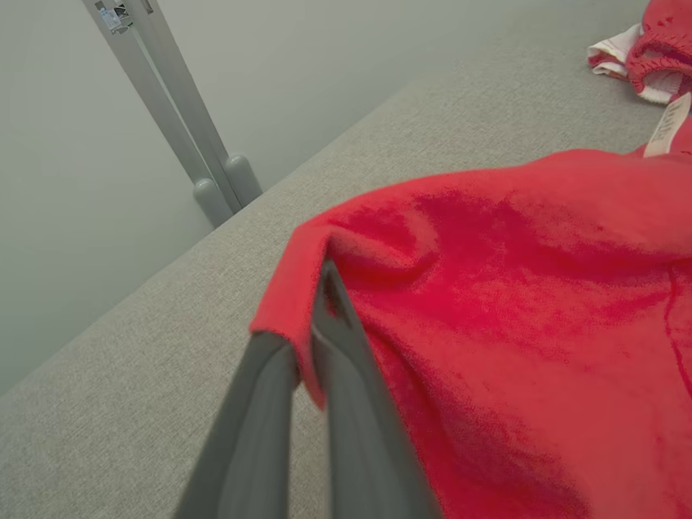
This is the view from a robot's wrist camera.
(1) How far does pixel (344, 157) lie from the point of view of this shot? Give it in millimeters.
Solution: 393 mm, roughly.
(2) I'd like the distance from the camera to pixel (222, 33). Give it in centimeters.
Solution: Pixel (222, 33) sits about 52.2 cm away.
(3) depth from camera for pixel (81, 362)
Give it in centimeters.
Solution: The camera is 27.7 cm from pixel (81, 362).
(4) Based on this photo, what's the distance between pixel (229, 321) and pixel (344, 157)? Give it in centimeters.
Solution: Looks like 20.3 cm.
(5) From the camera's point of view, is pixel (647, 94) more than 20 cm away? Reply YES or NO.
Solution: YES
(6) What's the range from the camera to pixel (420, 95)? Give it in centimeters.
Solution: About 44.6 cm from the camera.
